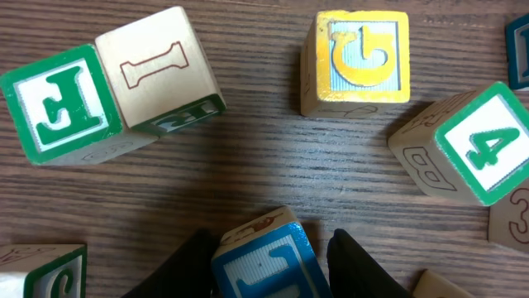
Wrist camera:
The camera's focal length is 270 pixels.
<question>If we only count the gripper's forward direction, how far is the blue-faced cube at pixel (517, 30) from the fingertips?</question>
<answer>5.3cm</answer>
<question>Find the gripper-frame vertical offset from the pointing axis to the blue-faced cube at pixel (517, 30).</question>
<answer>Up: 6.8cm</answer>
<question>Is the green-bordered cube at pixel (43, 268) sitting left or right of the fingertips?</question>
<answer>Left</answer>
